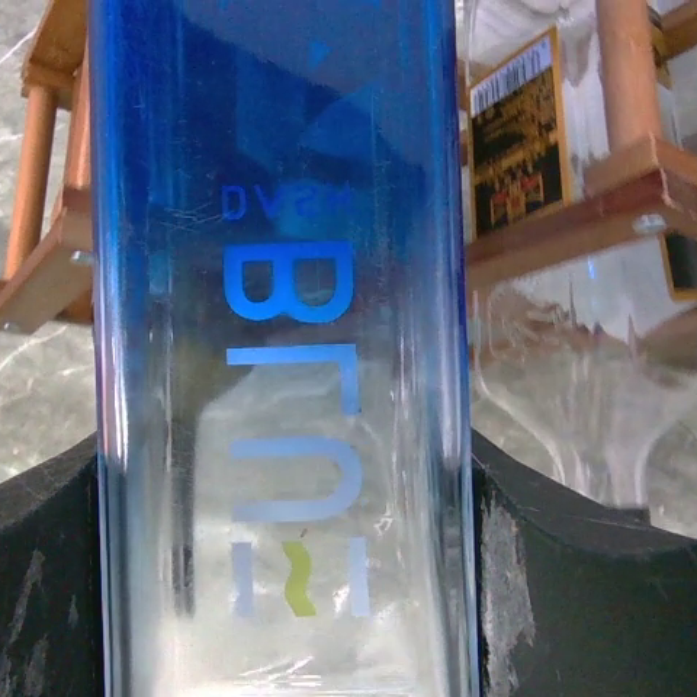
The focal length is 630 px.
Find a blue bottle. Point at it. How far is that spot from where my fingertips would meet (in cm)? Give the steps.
Where the fingertips would meet: at (302, 424), depth ≈ 14.9 cm
Blue bottle: at (286, 522), depth ≈ 9.5 cm
Forward = object depth - fingertip depth = 9.5 - 14.9 = -5.4 cm
Right of the fingertips ≈ 0.0 cm
Down from the fingertips ≈ 0.8 cm
Distance = √(forward² + right² + down²) = √((-5.4)² + 0.0² + 0.8²) = 5.5 cm
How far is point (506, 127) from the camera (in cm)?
23.7
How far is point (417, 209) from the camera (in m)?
0.099
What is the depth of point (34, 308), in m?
0.239
